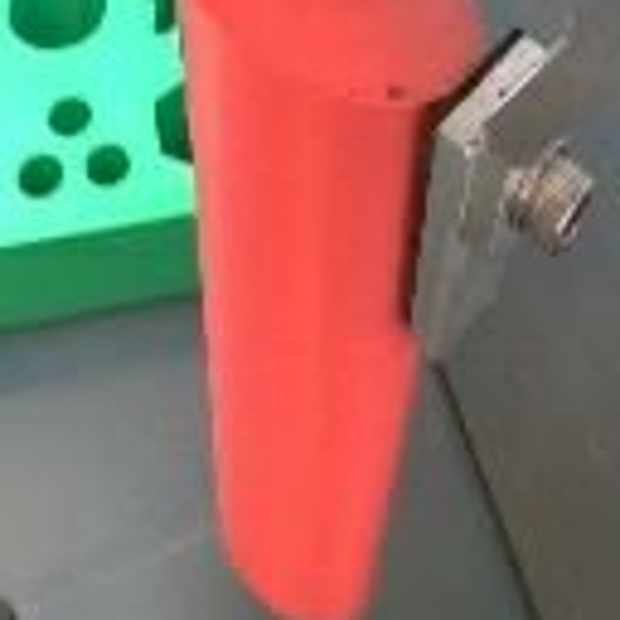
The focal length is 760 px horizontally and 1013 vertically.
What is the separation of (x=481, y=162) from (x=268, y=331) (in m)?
0.05

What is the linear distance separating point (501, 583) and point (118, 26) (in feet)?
0.95

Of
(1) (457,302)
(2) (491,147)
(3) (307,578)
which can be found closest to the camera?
(2) (491,147)

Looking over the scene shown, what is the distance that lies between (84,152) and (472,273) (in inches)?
11.12

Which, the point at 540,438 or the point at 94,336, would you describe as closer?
the point at 540,438

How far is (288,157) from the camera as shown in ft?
0.39

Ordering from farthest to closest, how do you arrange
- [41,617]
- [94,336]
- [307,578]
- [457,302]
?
[94,336] → [41,617] → [307,578] → [457,302]

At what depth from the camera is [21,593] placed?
0.32 meters

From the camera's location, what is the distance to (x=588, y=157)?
35.1 centimetres

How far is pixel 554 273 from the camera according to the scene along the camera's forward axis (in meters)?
0.35

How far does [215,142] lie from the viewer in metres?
0.13

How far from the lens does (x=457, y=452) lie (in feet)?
1.23

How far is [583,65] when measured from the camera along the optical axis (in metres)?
0.10

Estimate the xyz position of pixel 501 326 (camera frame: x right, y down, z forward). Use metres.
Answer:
(0.092, 0.006, 0.367)

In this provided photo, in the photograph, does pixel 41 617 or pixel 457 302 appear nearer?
pixel 457 302

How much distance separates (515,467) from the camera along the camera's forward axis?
0.35m

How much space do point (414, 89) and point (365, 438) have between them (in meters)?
0.07

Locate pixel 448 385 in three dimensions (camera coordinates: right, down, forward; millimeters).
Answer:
(71, 29, 390)

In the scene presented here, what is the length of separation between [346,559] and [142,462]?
0.18 m

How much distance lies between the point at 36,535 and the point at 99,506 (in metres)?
0.03

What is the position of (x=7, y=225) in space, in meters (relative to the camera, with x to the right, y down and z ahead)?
(-0.139, -0.029, 0.345)

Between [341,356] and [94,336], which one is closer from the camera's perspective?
[341,356]

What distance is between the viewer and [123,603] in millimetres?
326
